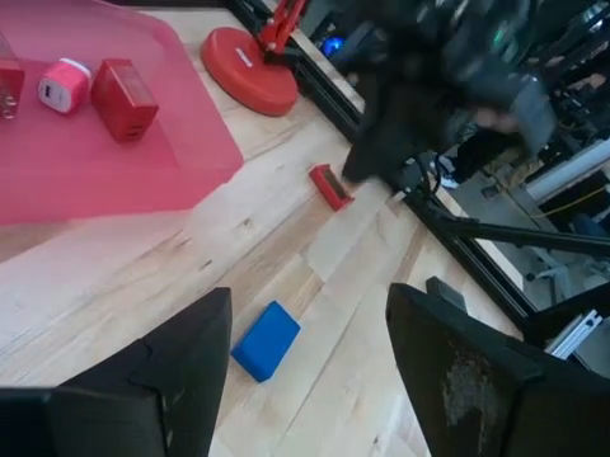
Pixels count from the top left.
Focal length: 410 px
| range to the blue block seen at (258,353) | 32.3cm |
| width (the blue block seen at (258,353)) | 3.5cm |
